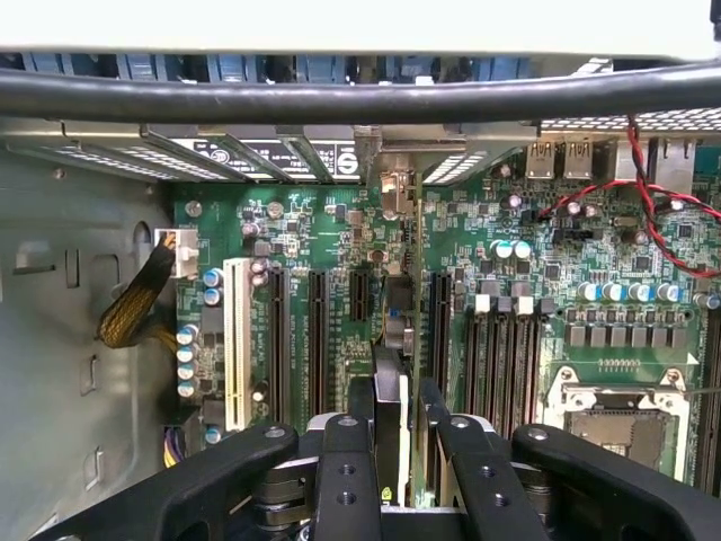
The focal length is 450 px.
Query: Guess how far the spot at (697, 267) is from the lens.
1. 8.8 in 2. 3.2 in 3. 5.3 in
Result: 1
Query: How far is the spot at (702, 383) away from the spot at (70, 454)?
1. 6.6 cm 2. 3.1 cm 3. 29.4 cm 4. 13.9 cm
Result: 3
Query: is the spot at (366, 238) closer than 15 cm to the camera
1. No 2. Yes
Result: 1
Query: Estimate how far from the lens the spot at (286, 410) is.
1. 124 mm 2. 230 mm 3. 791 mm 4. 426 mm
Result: 2
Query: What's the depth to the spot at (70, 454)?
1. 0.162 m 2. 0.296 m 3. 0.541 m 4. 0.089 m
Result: 1
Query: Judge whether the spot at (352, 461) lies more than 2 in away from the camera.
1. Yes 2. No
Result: 1
